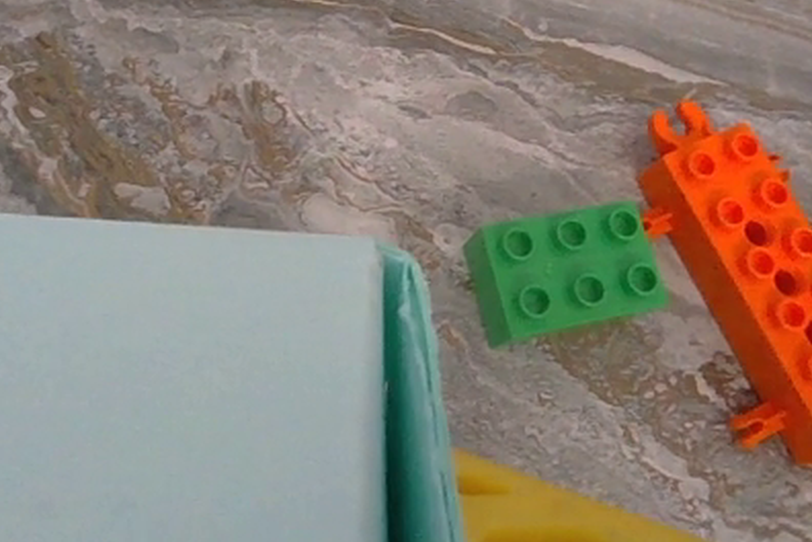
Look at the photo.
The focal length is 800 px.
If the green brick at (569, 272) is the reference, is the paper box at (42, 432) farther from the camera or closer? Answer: closer
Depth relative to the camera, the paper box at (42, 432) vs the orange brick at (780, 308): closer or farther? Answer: closer
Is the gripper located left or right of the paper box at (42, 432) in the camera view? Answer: right
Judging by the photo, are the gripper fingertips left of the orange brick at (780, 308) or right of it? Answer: left
